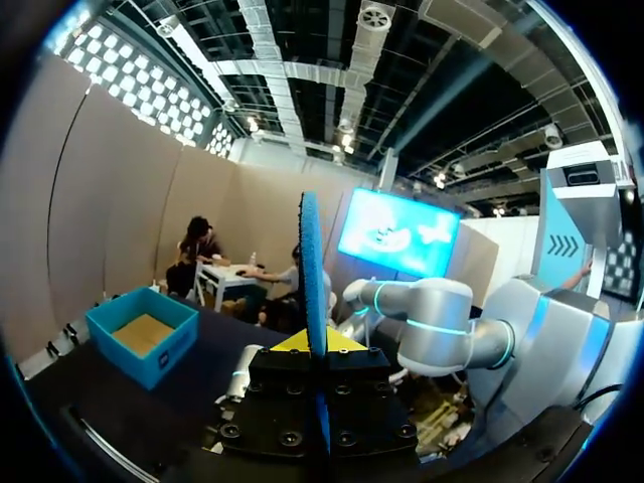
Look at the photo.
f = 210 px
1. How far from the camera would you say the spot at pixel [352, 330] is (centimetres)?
Depth: 64.0 centimetres.
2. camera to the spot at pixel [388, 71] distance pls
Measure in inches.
Depth: 119.8 inches.
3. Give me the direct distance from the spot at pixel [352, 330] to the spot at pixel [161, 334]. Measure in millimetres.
It comes to 746 millimetres.
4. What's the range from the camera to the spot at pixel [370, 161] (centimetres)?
The spot at pixel [370, 161] sits about 687.2 centimetres away.
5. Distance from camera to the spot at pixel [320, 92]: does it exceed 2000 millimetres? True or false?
True.
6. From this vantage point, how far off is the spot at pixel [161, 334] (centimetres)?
Its depth is about 62.4 centimetres.
